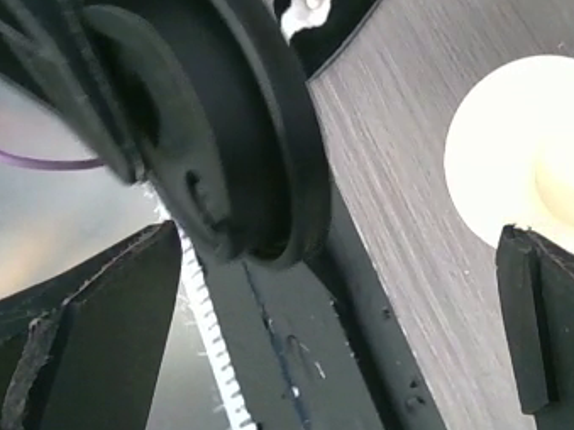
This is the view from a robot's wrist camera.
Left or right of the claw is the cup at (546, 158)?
right
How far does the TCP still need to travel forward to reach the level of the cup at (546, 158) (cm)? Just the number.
16.1
